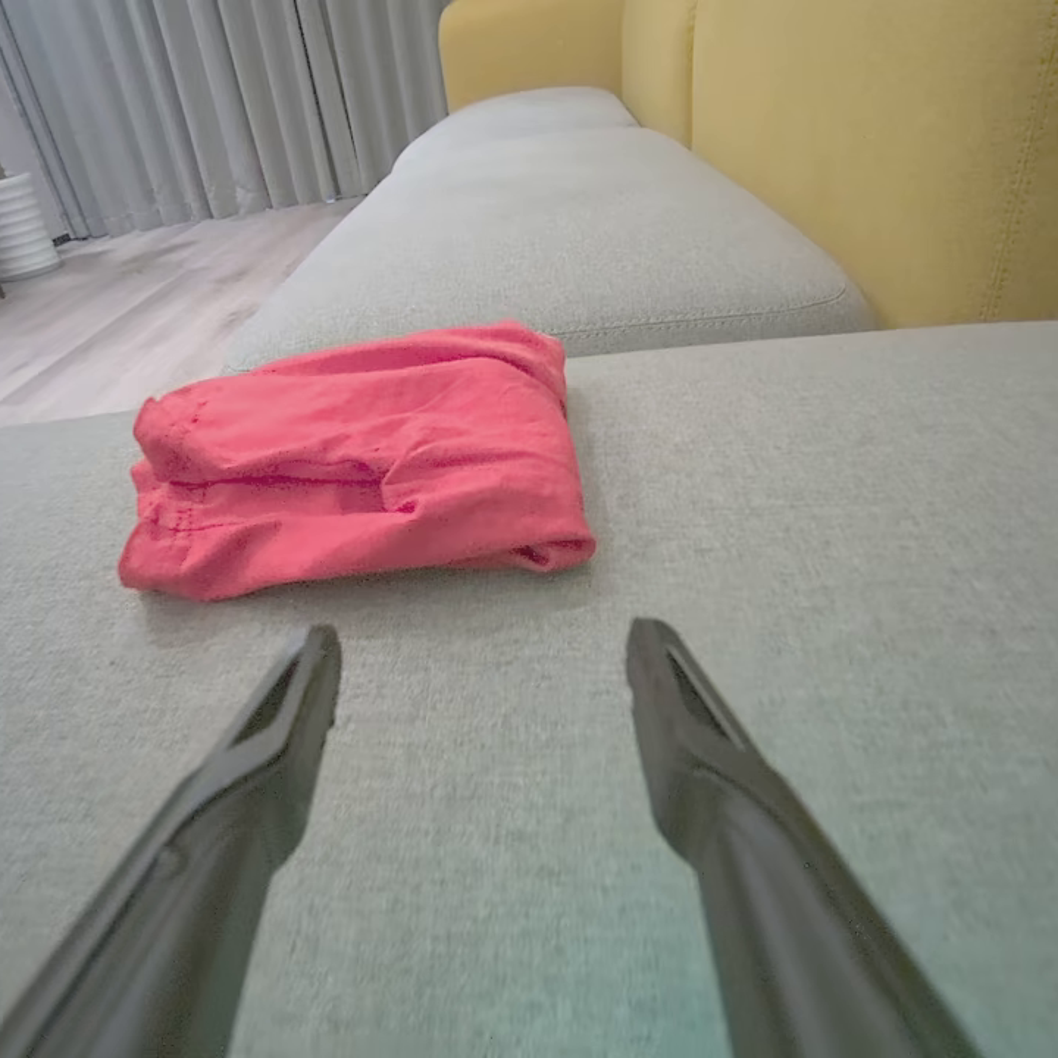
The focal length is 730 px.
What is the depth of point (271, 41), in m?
3.04
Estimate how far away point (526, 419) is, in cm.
24.6
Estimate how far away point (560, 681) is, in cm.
19.3
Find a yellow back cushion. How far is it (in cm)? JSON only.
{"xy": [1044, 159], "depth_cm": 43.6}
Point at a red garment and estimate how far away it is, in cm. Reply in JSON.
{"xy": [372, 457], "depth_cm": 21.9}
